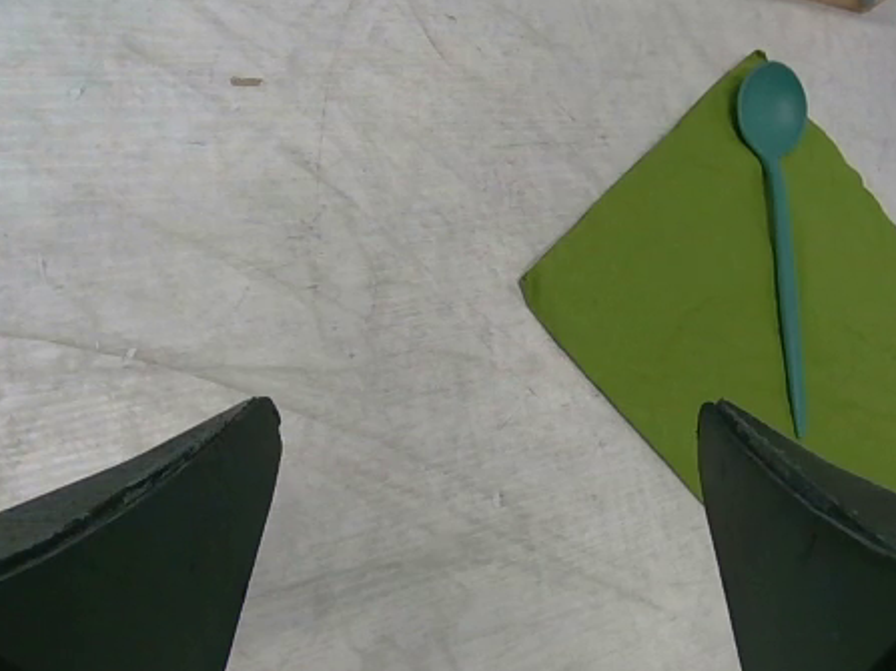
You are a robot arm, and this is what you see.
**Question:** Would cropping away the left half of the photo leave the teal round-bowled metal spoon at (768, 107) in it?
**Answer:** yes

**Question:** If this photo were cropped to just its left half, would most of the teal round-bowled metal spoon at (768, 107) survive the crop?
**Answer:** no

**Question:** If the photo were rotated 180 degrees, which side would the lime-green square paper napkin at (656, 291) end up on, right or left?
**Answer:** left

